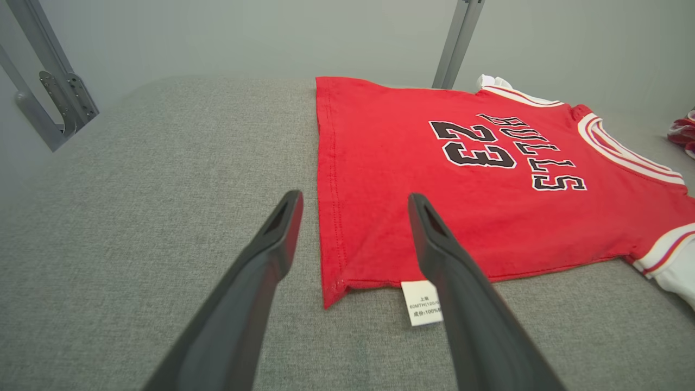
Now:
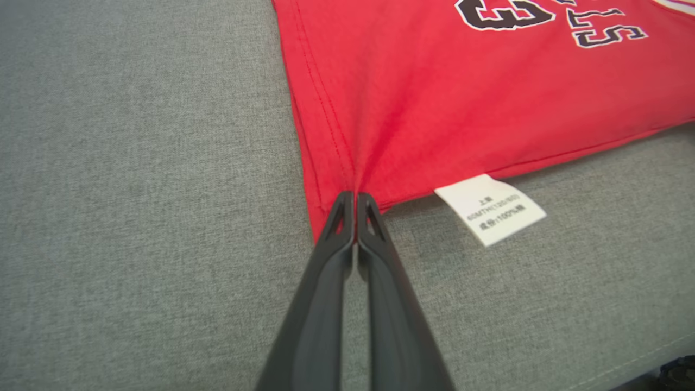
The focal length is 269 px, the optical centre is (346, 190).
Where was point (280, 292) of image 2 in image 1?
[285, 332]
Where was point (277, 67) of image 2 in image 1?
[313, 172]
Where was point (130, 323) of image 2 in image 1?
[171, 334]
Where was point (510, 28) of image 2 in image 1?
[483, 165]
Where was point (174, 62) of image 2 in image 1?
[245, 158]
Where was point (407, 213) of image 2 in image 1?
[388, 289]
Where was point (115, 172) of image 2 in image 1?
[189, 225]
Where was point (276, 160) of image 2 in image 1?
[300, 235]
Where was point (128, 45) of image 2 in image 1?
[216, 142]
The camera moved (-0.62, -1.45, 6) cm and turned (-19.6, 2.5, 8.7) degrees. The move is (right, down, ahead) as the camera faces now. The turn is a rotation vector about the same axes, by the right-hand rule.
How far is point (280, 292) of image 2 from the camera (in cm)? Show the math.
Same point in image 1: (285, 332)
Lens distortion: small
Without the rotation = (285, 332) rotated by (19.6, -2.5, -8.7) degrees = (293, 237)
Shift in y = 237 - 292 = -55 px
Pixels from centre = 237 - 190 = 47 px
Depth = (focal length * move down - pixels from centre * move ahead) / shift = (269 * (-1.45) - 47 * 6) / (-55) = (-390.05 - 282) / (-55) = -672.05 / (-55) = 12.2 cm
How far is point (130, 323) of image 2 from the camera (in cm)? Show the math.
Same point in image 1: (171, 334)
Lens distortion: too large to triangulate
Depth by eye: about 11.5 cm
